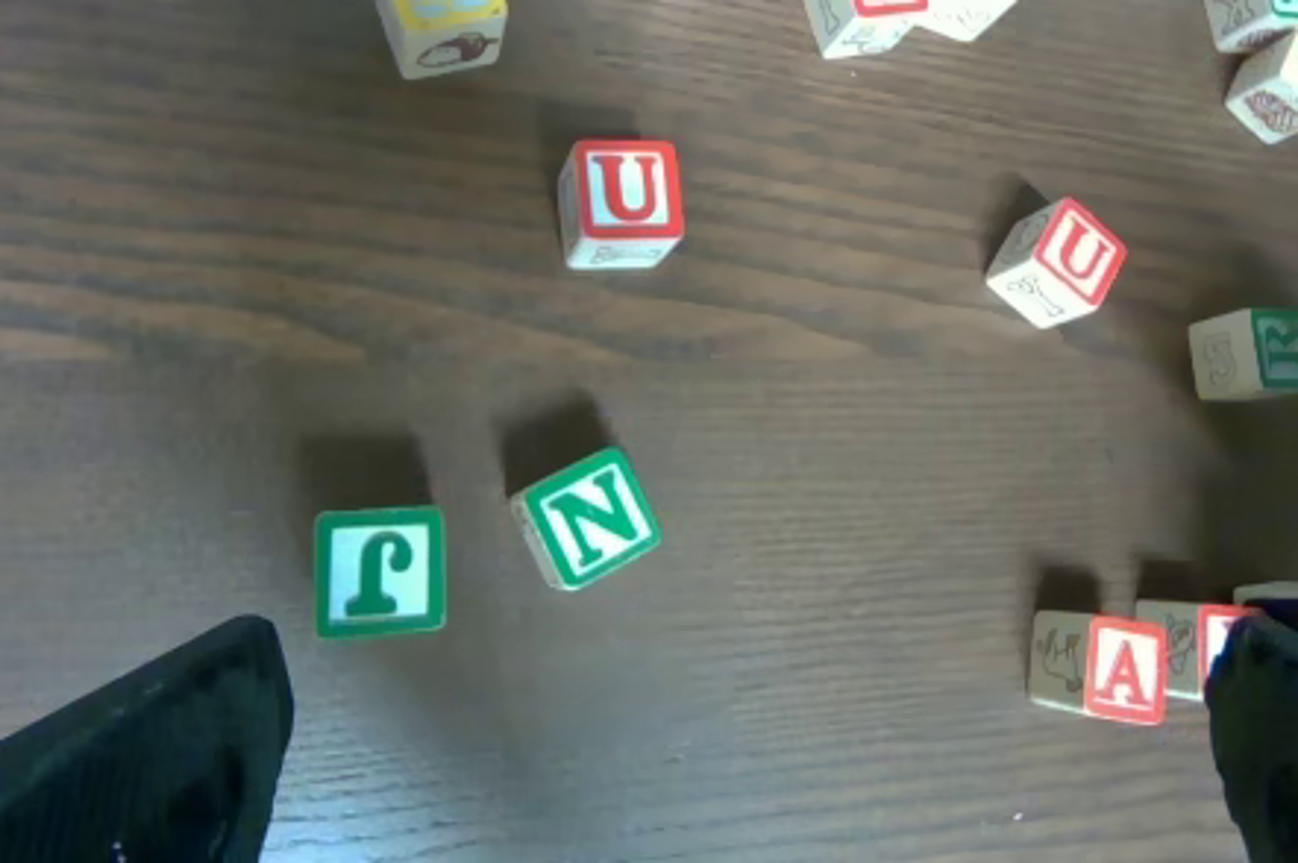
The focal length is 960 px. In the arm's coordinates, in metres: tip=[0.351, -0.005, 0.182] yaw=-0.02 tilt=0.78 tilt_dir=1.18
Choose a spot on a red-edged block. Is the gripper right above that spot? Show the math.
Red-edged block: pixel (1129, 644)
Spot straight below the gripper: (502, 619)
Gap right in the image ≈ 0.190 m
Gap up in the image ≈ -0.007 m
Image right, in the arm's axes = (cos(yaw), sin(yaw)) = (cos(-0.02), sin(-0.02)) = (1.000, -0.020)
Image up, in the arm's axes = (-sin(yaw), cos(yaw)) = (0.020, 1.000)
Move = gap right * image right + gap up * image up = 0.190 * (1.000, -0.020) + (-0.007) * (0.020, 1.000) = (0.190, -0.011) m
Goal = tip + move = (0.351, -0.005) + (0.190, -0.011) = (0.541, -0.016) m
Distance to move = sqrt(0.190^2 + (-0.011)^2) = 0.190 m
Lined up (within 0.02 m)? 0.190 >= 0.02, so no
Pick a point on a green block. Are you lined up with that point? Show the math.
Green block: pixel (588, 515)
Spot straight below the gripper: (502, 619)
Gap right in the image ≈ 0.016 m
Gap up in the image ≈ 0.027 m
Image right, in the arm's axes = (cos(yaw), sin(yaw)) = (cos(-0.02), sin(-0.02)) = (1.000, -0.020)
Image up, in the arm's axes = (-sin(yaw), cos(yaw)) = (0.020, 1.000)
Move = gap right * image right + gap up * image up = 0.016 * (1.000, -0.020) + 0.027 * (0.020, 1.000) = (0.017, 0.027) m
Goal = tip + move = (0.351, -0.005) + (0.017, 0.027) = (0.368, 0.022) m
Distance to move = sqrt(0.017^2 + 0.027^2) = 0.032 m
Lined up (within 0.02 m)? 0.032 >= 0.02, so no
